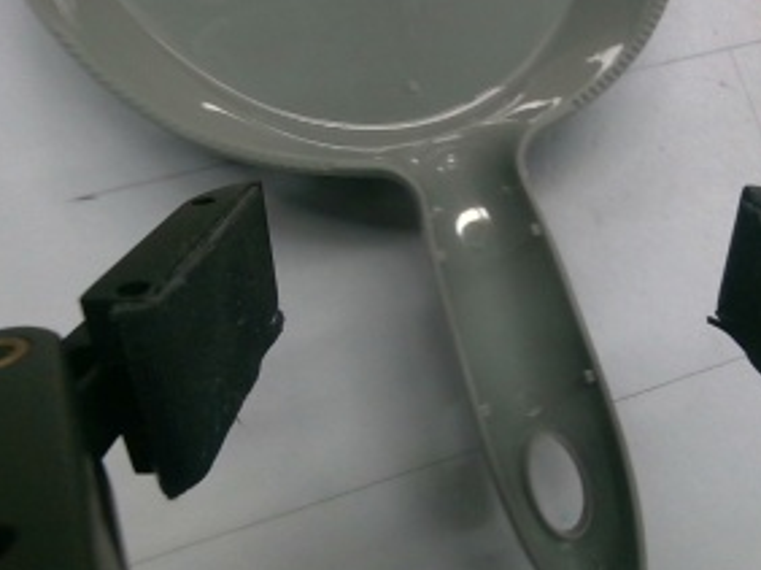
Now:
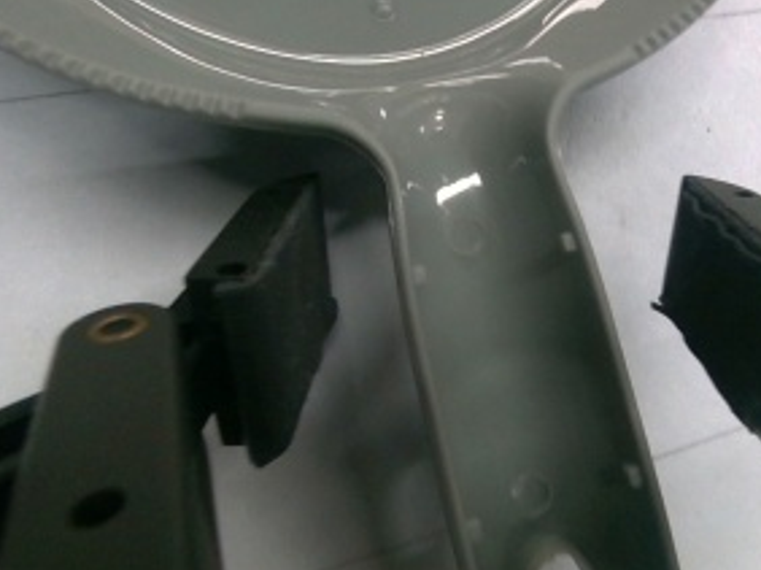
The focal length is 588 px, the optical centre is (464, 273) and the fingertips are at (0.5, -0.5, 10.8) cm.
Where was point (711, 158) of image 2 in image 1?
[664, 169]
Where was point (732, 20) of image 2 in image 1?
[674, 65]
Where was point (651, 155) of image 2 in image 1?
[617, 171]
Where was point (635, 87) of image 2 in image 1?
[600, 123]
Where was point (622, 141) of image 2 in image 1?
[594, 163]
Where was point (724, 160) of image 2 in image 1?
[676, 170]
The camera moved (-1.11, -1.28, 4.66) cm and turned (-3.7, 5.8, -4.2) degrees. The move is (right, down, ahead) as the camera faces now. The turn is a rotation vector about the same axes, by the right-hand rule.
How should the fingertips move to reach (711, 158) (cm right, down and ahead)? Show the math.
Match in image 1: (664, 169)
Lens distortion: small
Corrected for the turn = (664, 169) rotated by (3.7, -5.8, 4.2) degrees = (610, 146)
Parallax in x = 610 - 711 = -101 px
Pixels from centre = 610 - 464 = 146 px
Depth = (focal length * move right - pixels from centre * move ahead) / parallax = (588 * (-1.11) - 146 * 4.66) / (-101) = (-652.68 - 680.36) / (-101) = -1333.04 / (-101) = 13.2 cm
Right of the camera = (x - centre x) * depth / focal length = (711 - 464) * 13.2 / 588 = 5.5 cm
Down from the camera = (y - centre y) * depth / focal length = (158 - 273) * 13.2 / 588 = -2.6 cm
Offset = (right, down, depth) - fingertips = (5.5, -2.6, 13.2) - (0.5, -0.5, 10.8) = (5.0, -2.1, 2.4) cm
Is that point where the fingertips would close? no
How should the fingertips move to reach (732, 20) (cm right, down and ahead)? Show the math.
Match in image 1: (674, 65)
Lens distortion: small
Corrected for the turn = (674, 65) rotated by (3.7, -5.8, 4.2) degrees = (629, 43)
Parallax in x = 629 - 732 = -103 px
Pixels from centre = 629 - 464 = 165 px
Depth = (focal length * move right - pixels from centre * move ahead) / parallax = (588 * (-1.11) - 165 * 4.66) / (-103) = (-652.68 - 768.9) / (-103) = -1421.58 / (-103) = 13.8 cm
Right of the camera = (x - centre x) * depth / focal length = (732 - 464) * 13.8 / 588 = 6.3 cm
Down from the camera = (y - centre y) * depth / focal length = (20 - 273) * 13.8 / 588 = -5.9 cm
Offset = (right, down, depth) - fingertips = (6.3, -5.9, 13.8) - (0.5, -0.5, 10.8) = (5.8, -5.4, 3.0) cm
Is that point where the fingertips would close? no
